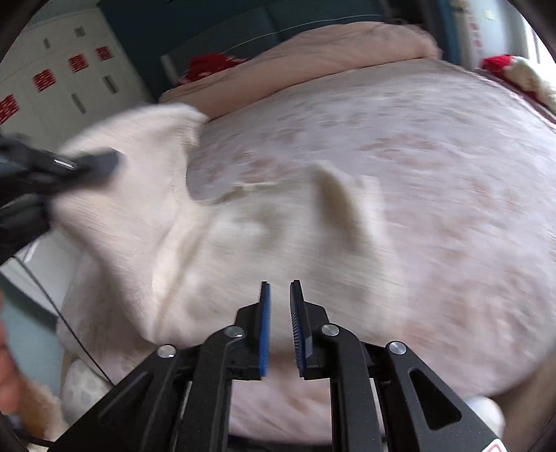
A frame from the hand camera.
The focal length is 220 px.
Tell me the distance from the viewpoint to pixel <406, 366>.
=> Depth: 5.2 cm.
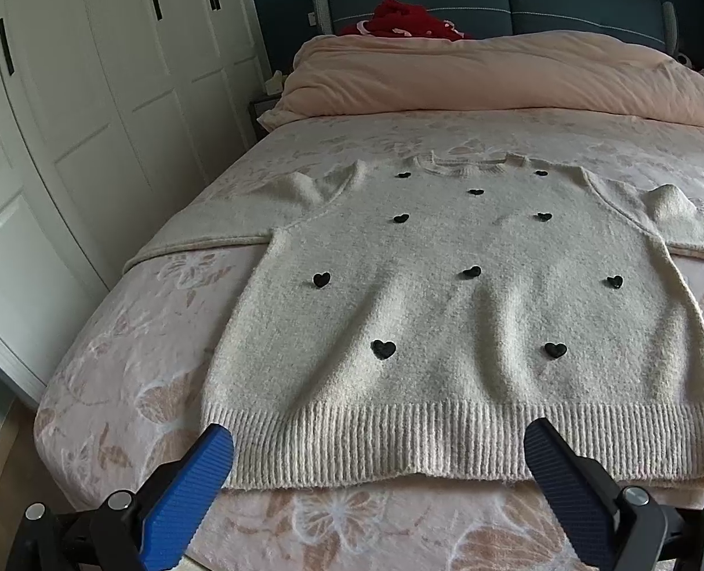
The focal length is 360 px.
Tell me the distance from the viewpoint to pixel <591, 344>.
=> Depth: 25.0 cm.
